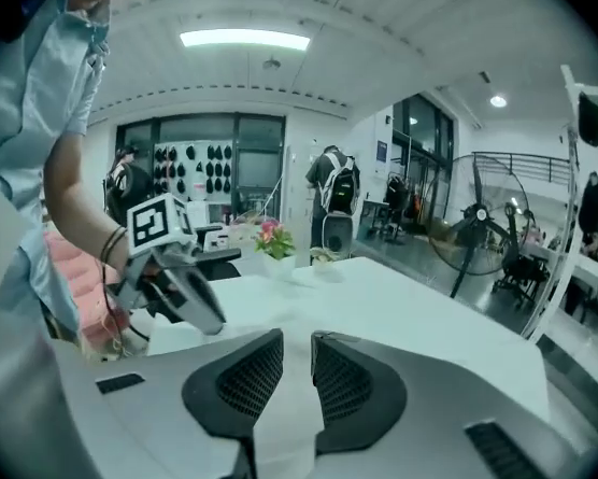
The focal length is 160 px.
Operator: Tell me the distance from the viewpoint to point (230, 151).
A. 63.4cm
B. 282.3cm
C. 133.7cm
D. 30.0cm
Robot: B
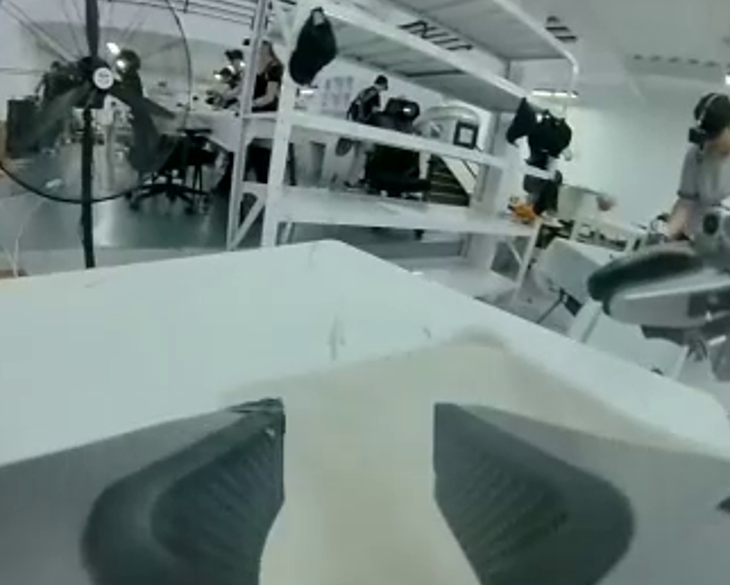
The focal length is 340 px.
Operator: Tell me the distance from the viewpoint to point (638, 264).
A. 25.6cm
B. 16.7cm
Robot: A
